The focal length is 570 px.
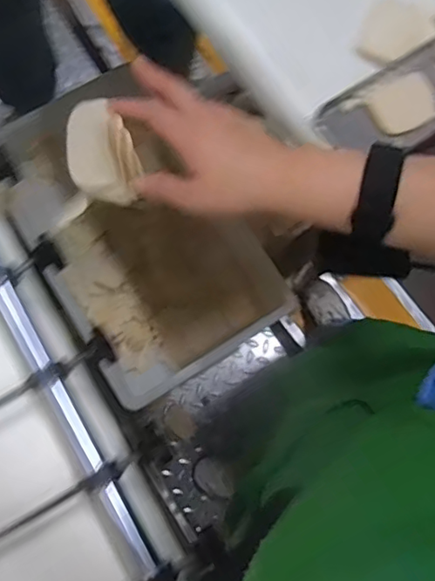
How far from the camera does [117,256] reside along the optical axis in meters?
1.214

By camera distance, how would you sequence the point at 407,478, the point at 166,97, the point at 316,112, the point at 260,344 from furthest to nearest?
the point at 260,344 → the point at 316,112 → the point at 166,97 → the point at 407,478

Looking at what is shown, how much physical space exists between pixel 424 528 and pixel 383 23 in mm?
589

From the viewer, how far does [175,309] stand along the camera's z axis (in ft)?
4.066

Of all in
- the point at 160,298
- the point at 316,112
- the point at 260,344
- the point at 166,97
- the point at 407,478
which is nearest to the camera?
the point at 407,478

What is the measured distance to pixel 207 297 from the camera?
125.2 centimetres

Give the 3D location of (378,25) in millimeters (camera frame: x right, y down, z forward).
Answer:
(177, -296, 651)

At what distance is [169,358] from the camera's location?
4.017ft

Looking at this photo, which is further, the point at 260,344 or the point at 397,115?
the point at 260,344

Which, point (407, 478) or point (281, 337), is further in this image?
point (281, 337)

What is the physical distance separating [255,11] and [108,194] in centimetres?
62.5

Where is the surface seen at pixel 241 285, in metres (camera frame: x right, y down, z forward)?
(0.047, -0.012, 1.258)

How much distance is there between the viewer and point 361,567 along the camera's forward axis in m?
0.238

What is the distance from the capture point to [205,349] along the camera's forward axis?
124.4cm

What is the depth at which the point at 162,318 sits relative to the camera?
1.231 m

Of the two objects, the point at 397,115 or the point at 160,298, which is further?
the point at 160,298

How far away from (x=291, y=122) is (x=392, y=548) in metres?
0.486

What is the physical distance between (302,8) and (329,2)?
0.156 feet

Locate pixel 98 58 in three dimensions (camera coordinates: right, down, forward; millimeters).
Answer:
(-350, -672, 1610)

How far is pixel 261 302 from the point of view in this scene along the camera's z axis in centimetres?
126.5

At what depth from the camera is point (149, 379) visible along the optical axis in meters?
1.181

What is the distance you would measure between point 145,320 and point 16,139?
1.556 ft
